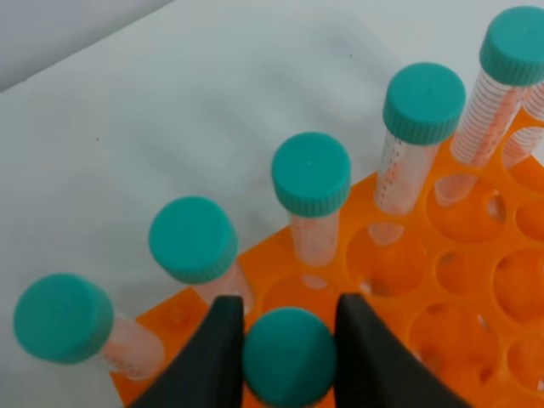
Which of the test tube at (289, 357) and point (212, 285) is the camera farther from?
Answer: The farther one is point (212, 285).
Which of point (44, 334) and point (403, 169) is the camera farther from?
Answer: The farther one is point (403, 169).
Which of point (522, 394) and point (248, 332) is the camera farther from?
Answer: The farther one is point (522, 394).
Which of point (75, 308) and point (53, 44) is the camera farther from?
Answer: The farther one is point (53, 44).
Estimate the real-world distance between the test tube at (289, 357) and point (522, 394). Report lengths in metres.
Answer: Around 0.095m.
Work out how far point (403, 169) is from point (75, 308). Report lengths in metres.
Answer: Just about 0.100m.
